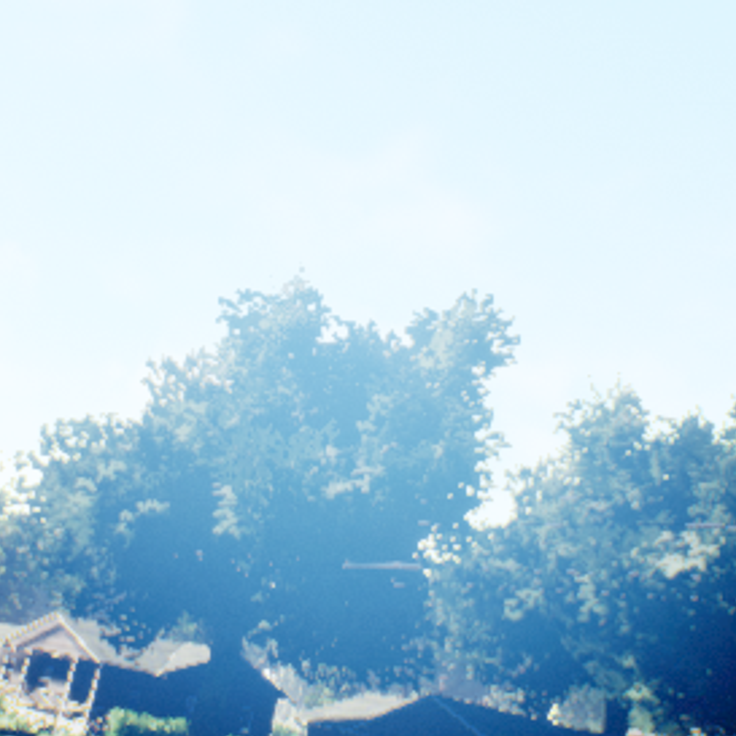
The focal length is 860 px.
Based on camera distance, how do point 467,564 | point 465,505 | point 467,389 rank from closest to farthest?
point 465,505
point 467,389
point 467,564

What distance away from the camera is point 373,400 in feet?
122

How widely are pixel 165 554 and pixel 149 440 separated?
498cm

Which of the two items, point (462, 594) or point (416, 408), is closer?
point (416, 408)

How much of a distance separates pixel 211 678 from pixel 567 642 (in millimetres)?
21884

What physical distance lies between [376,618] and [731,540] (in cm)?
2309

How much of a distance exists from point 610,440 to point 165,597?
3133 cm

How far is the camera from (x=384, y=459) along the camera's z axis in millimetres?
35047

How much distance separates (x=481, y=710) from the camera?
41.8 m

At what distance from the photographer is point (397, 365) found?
4180 cm

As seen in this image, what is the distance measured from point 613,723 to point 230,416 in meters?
33.2

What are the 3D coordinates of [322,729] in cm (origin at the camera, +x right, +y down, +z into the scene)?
(-300, 2140, 5312)

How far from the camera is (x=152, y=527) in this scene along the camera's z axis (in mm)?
35607

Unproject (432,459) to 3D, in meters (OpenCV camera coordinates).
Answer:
(2.46, 3.66, 35.69)

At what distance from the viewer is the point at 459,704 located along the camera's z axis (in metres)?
41.0

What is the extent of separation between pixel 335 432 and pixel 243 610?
835 centimetres

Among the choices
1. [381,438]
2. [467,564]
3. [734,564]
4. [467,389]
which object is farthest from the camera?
[467,564]

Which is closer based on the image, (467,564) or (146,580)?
(146,580)

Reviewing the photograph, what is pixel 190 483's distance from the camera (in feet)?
123

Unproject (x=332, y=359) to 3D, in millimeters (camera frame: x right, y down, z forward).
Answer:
(-1760, -409, 39546)

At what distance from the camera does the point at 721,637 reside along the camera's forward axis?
4856 cm

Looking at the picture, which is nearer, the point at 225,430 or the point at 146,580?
the point at 146,580

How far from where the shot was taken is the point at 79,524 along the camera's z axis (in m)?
37.1
